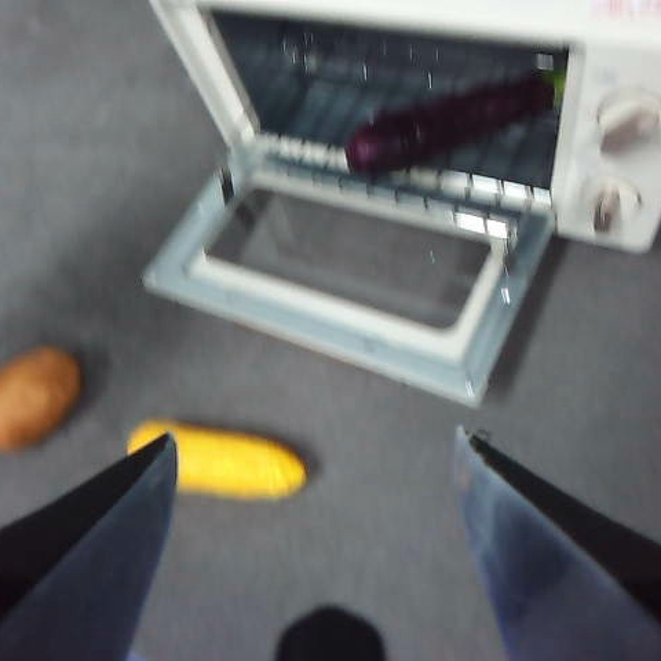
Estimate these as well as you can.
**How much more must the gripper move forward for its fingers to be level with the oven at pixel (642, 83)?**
24 cm

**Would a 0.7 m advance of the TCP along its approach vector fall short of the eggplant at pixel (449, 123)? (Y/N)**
N

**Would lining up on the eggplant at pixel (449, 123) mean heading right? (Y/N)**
Y

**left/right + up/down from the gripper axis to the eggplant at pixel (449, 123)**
Right: 9 cm and up: 5 cm

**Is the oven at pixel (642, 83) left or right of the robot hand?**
Right

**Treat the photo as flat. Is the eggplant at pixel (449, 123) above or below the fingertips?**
Above

